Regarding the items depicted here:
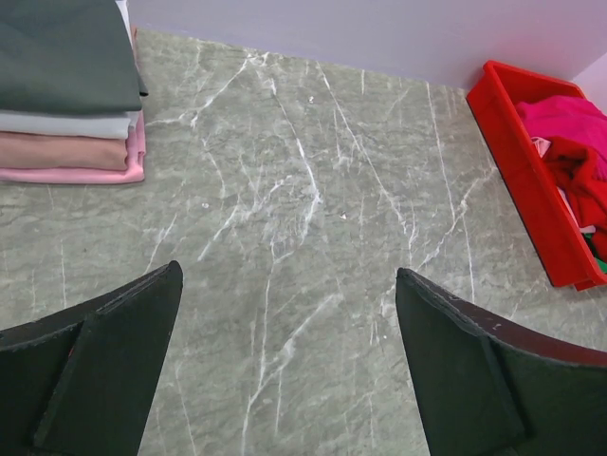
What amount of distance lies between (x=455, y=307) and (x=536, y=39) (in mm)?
795

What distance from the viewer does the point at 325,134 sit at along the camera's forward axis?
1.781 ft

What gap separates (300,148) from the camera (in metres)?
0.512

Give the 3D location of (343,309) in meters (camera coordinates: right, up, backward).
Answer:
(0.048, -0.091, -0.428)

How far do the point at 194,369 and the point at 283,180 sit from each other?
0.803 feet

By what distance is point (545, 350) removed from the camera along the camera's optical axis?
0.232ft

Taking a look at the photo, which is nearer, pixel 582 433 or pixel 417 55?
pixel 582 433

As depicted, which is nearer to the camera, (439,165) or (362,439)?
(362,439)

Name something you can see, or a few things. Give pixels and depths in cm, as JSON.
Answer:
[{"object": "white shirt", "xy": [66, 123], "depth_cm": 32.3}, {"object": "pink bottom shirt", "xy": [71, 174], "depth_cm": 35.7}, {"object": "beige shirt", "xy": [62, 150], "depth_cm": 33.5}, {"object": "dark grey shirt", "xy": [66, 52], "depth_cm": 31.1}]

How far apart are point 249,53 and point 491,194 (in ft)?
1.513

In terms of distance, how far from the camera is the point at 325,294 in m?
0.427

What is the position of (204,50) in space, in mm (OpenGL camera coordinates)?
(-139, 254, -523)

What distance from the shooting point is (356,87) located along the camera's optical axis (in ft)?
2.030

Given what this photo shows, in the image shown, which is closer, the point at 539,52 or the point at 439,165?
the point at 439,165

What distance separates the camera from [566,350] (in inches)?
2.84

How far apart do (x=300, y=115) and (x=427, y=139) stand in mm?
237

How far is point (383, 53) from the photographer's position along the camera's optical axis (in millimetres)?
633

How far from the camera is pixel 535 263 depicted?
0.599m
